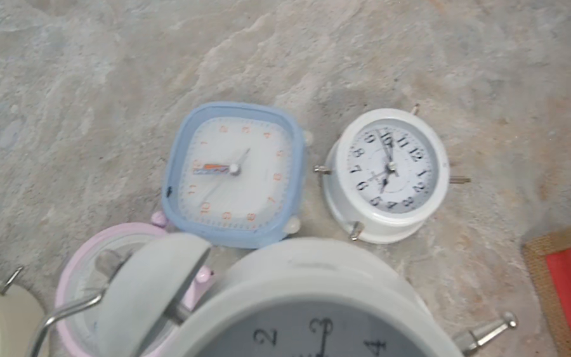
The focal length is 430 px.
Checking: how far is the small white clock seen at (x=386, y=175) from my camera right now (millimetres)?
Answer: About 293 mm.
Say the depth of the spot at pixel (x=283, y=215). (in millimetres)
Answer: About 276 mm.
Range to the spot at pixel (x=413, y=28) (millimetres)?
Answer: About 369 mm.
